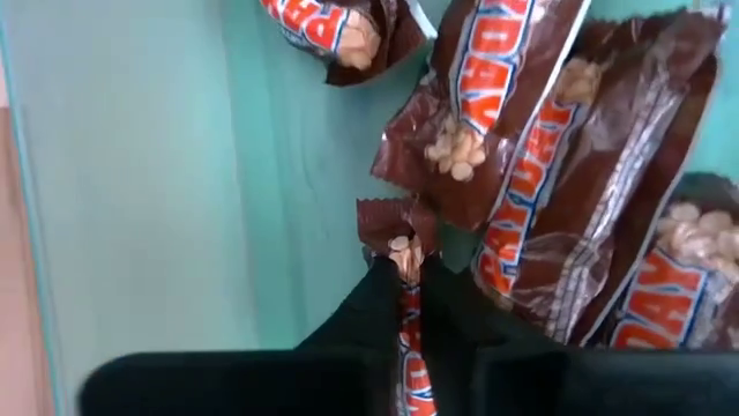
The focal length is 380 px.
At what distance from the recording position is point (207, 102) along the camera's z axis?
13.6cm

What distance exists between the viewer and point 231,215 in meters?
0.139

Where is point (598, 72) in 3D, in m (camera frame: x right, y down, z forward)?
(0.051, -0.031, 0.086)

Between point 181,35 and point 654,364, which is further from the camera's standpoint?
point 181,35

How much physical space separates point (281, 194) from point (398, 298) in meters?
0.067

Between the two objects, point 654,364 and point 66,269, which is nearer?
point 654,364

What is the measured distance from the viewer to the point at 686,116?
82mm

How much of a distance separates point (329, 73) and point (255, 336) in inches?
3.96

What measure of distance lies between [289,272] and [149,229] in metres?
0.062

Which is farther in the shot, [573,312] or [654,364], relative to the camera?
[573,312]

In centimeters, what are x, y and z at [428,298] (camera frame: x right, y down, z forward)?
(1.2, 2.1, 8.5)

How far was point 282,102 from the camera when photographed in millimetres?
130

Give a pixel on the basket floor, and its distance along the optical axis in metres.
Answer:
(151, 173), 0.146 metres

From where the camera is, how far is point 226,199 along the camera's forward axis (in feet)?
0.456

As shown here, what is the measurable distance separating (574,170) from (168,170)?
0.139 meters

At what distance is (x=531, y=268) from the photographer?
9.1 cm

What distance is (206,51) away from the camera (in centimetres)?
13.4

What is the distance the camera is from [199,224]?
141 mm
